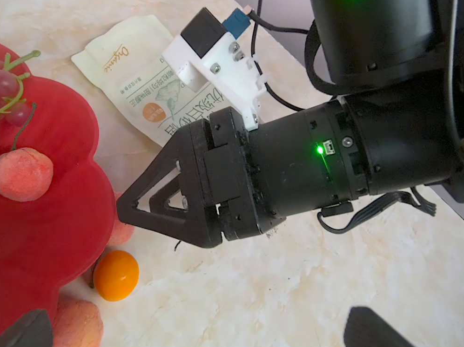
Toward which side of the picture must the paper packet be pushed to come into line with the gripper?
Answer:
Right
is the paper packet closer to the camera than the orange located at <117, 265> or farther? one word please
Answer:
Farther
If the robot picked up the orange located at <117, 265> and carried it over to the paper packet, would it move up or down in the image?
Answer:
Up
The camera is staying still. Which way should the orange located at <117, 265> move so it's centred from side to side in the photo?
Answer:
Right
